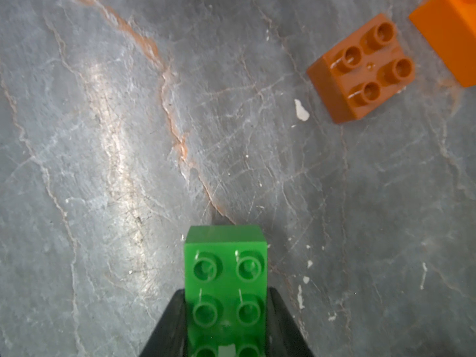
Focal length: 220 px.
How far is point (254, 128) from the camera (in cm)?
11.7
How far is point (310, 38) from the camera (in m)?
0.114
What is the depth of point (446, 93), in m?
0.120
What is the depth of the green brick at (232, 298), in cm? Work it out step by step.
True size ≈ 3.0 cm
Edges: (185, 298), (265, 298)
Size in pixels = 265 − 185 = 80 px
Depth = focal length × true size / size in pixels = 220 × 3.0 / 80 = 8.2 cm
